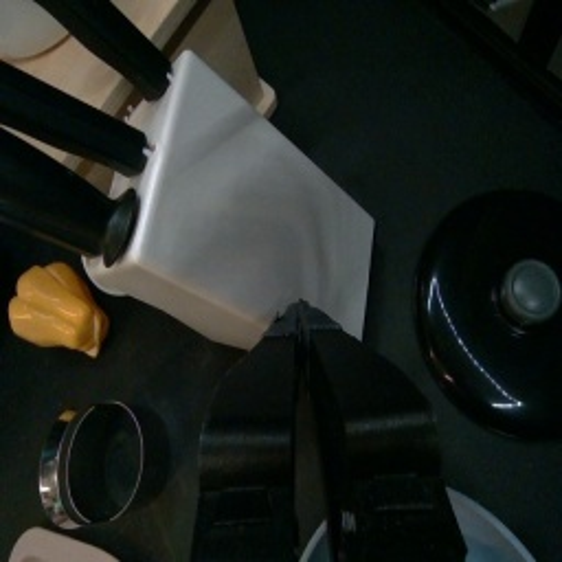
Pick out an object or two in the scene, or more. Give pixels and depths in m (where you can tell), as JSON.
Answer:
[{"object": "white knife block", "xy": [238, 216]}, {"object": "black lid", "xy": [508, 297], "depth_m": 0.202}, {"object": "metal ring", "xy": [97, 470]}]

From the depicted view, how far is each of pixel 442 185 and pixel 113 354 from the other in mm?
278

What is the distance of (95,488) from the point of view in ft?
0.82

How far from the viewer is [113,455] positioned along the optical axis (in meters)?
0.26

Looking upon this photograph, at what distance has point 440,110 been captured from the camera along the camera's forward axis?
0.27 m

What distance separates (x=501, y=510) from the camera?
0.638ft

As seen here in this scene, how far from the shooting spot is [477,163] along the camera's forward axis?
0.25 m

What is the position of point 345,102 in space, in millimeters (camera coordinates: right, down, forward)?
(53, -112, 289)

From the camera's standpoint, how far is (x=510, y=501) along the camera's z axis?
194 millimetres

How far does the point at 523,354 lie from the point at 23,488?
37.2 cm

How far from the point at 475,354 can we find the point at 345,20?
0.24 metres

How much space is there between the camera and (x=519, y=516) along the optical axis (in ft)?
0.63

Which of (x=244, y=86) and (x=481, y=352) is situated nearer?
(x=481, y=352)

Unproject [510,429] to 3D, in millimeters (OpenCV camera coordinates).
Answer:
(134, 66, 201)

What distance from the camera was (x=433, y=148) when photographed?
0.850ft

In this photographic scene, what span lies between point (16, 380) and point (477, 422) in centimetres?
36.8
